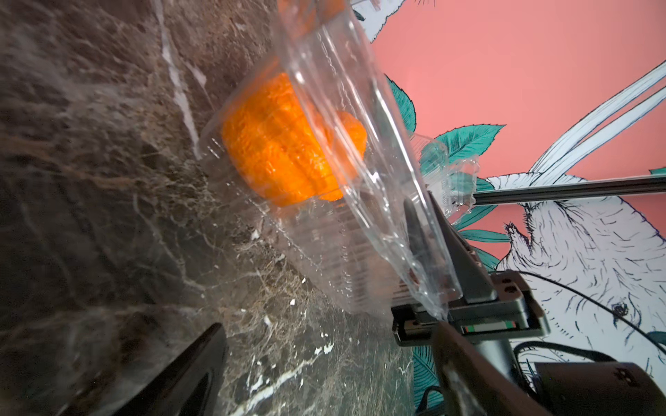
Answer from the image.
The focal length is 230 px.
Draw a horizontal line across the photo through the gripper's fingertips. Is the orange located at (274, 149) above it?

yes

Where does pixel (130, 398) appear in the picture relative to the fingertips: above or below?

below

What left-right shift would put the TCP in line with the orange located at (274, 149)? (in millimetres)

21 millimetres to the left

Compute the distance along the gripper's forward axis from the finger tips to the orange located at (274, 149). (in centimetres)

about 2.9 centimetres

